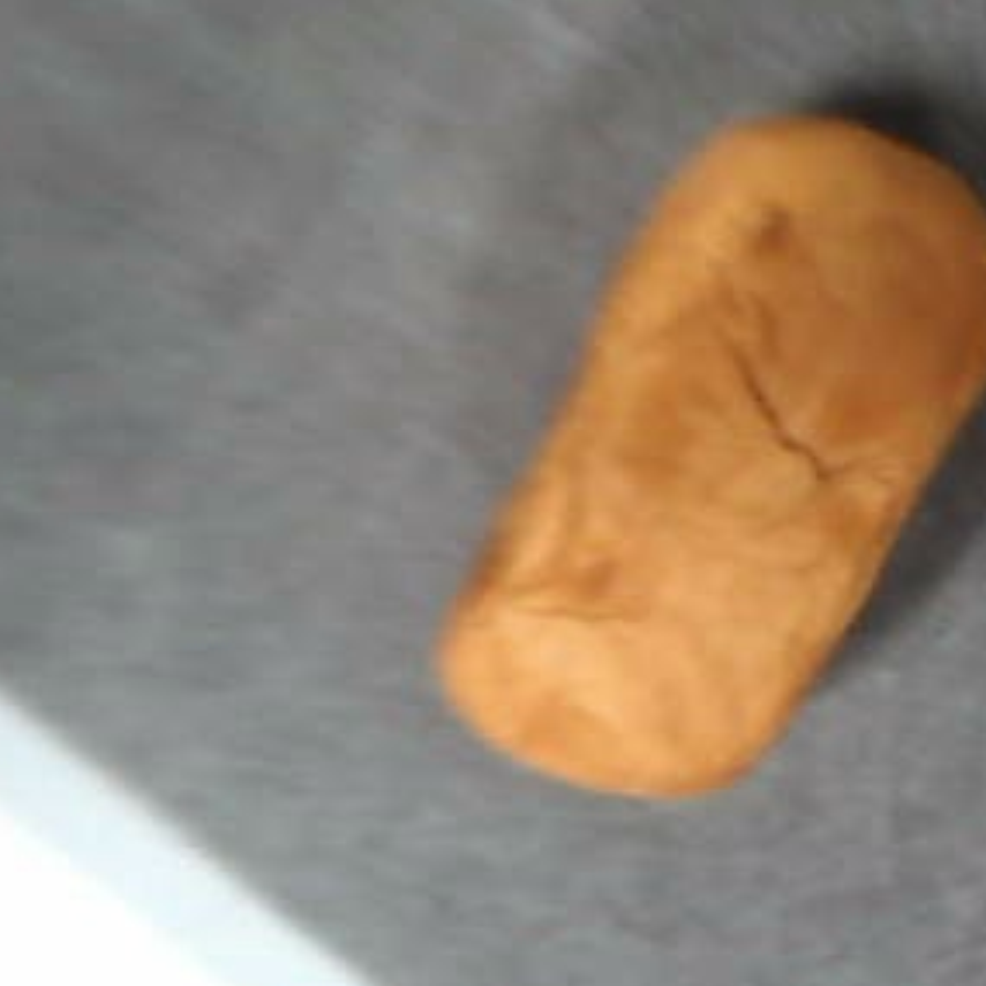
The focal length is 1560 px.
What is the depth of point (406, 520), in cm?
24.6
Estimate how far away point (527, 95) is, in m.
0.236
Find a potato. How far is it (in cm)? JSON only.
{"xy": [735, 451], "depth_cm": 18.1}
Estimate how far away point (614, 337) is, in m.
0.192
